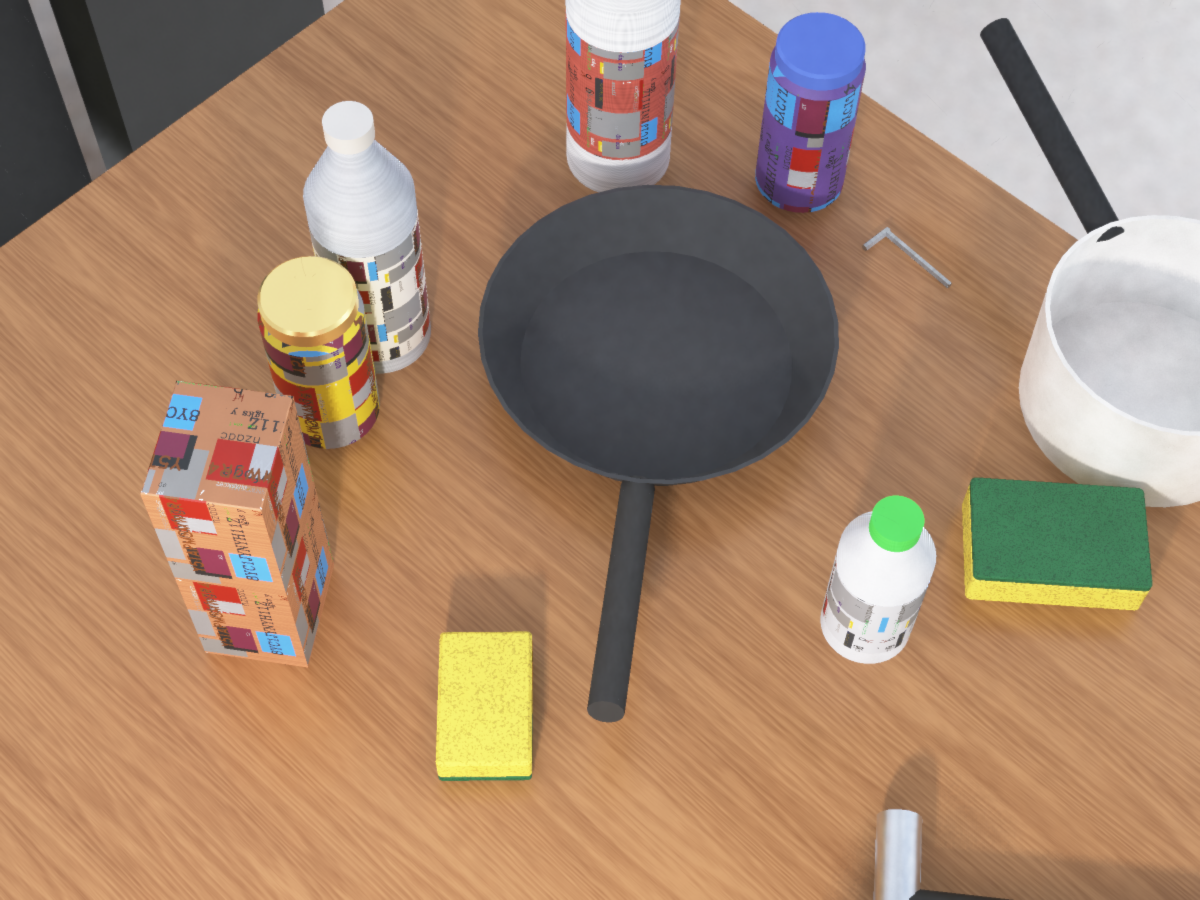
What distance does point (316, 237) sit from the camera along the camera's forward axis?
116.1cm

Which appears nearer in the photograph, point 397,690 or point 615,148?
point 397,690

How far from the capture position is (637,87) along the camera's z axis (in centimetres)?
125.4

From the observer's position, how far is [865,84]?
2.62 m

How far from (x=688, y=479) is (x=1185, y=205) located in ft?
5.14

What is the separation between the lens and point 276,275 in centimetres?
114.5

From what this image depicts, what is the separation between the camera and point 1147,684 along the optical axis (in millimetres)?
1160

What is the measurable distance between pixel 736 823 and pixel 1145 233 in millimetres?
479

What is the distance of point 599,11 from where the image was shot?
3.920ft

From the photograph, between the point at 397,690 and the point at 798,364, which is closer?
the point at 397,690

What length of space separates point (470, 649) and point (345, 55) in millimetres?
518

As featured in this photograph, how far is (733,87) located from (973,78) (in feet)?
4.34

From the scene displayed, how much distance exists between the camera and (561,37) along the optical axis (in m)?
1.43

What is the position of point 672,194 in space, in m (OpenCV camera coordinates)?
(0.051, -0.178, 1.300)

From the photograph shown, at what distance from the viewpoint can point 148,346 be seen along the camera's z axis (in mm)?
1280

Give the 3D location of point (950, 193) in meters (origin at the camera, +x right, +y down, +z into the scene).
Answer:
(0.255, -0.187, 1.356)

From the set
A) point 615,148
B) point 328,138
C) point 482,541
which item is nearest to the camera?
point 328,138
